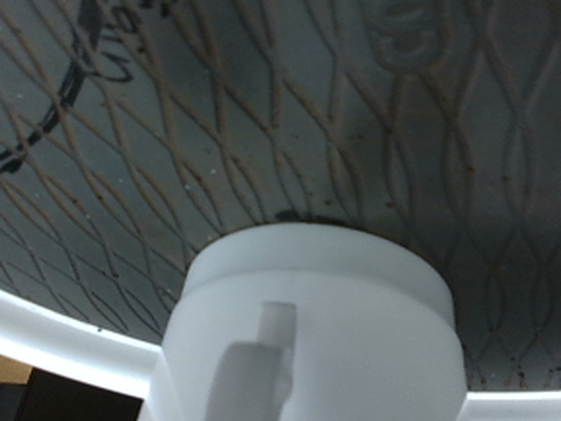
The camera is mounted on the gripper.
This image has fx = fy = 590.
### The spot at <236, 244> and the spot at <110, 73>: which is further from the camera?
The spot at <236, 244>

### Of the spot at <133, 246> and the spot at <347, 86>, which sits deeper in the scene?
The spot at <133, 246>

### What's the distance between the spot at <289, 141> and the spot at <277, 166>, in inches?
0.3 inches

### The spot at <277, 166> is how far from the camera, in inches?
4.3 inches

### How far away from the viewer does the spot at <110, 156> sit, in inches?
4.5 inches

